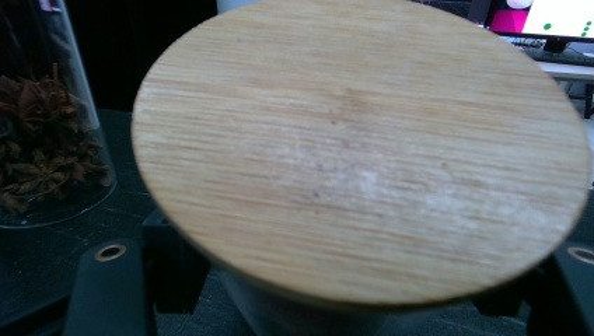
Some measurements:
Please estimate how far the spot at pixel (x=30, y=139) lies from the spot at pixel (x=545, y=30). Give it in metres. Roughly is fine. It comes to 1.79 metres.
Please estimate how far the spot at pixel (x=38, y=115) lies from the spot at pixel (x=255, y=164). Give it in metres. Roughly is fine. It comes to 0.13 metres.
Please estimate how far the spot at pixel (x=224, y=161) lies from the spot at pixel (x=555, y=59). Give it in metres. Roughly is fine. It comes to 1.69 metres.
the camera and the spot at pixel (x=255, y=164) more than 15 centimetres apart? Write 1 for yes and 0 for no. 0
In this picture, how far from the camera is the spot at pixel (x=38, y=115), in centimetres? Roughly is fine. The spot at pixel (x=38, y=115) sits about 14 centimetres away.
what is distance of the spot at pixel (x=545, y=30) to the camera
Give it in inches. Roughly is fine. I'd estimate 52 inches.
